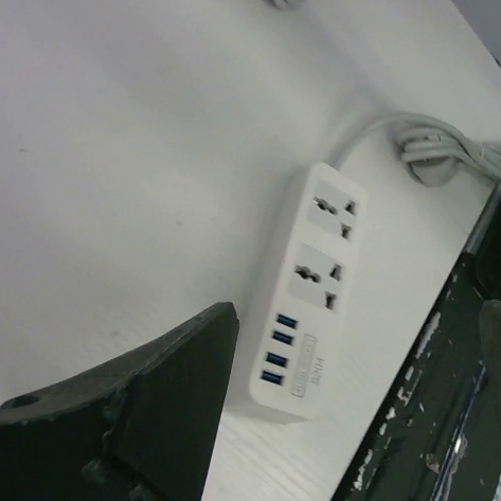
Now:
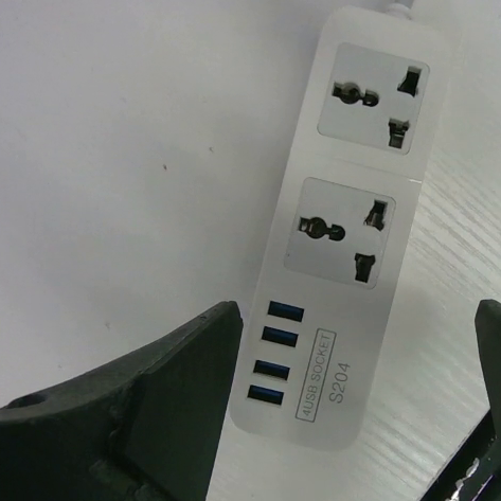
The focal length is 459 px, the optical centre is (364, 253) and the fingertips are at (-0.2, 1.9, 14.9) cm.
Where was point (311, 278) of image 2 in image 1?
[302, 302]
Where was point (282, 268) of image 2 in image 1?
[286, 293]
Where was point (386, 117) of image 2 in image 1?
[340, 221]
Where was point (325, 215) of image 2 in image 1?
[310, 266]
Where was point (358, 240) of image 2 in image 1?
[327, 284]
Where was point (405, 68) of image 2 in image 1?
[347, 200]
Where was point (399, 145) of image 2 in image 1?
[346, 238]
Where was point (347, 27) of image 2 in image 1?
[323, 172]
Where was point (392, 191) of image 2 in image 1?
[344, 261]
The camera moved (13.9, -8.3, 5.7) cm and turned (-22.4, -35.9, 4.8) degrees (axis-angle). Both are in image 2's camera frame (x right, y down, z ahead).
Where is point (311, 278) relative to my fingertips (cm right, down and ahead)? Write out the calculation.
Match in image 1: (302, 302)
Lens distortion: small
Without the rotation = (302, 302) rotated by (22.4, 35.9, -4.8) degrees = (615, 98)
Parallax in x = 615 - 311 = 304 px
Pixels from centre = 615 - 364 = 251 px
Depth = (focal length · move right - pixels from centre · move ahead) / parallax = (459 · 13.9 - 251 · 5.7) / 304 = (6380.1 - 1430.7) / 304 = 4949.4 / 304 = 16.3 cm
Right of the camera = (x - centre x) · depth / focal length = (311 - 364) · 16.3 / 459 = -1.9 cm
Down from the camera = (y - centre y) · depth / focal length = (278 - 253) · 16.3 / 459 = 0.9 cm
From the fingertips = (right, down, depth) - fingertips = (-1.9, 0.9, 16.3) - (-0.2, 1.9, 14.9) = (-1.7, -1.0, 1.4) cm
Would closing now pinch that exact spot? no
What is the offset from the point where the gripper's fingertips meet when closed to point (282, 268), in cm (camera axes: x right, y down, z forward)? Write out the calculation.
Match in image 1: (286, 293)
Lens distortion: small
Without the rotation = (286, 293) rotated by (22.4, 35.9, -4.8) degrees = (594, 90)
Parallax in x = 594 - 282 = 312 px
Pixels from centre = 594 - 364 = 230 px
Depth = (focal length · move right - pixels from centre · move ahead) / parallax = (459 · 13.9 - 230 · 5.7) / 312 = (6380.1 - 1311) / 312 = 5069.1 / 312 = 16.2 cm
Right of the camera = (x - centre x) · depth / focal length = (282 - 364) · 16.2 / 459 = -2.9 cm
Down from the camera = (y - centre y) · depth / focal length = (268 - 253) · 16.2 / 459 = 0.5 cm
From the fingertips = (right, down, depth) - fingertips = (-2.9, 0.5, 16.2) - (-0.2, 1.9, 14.9) = (-2.7, -1.4, 1.3) cm
Would closing now pinch that exact spot? no
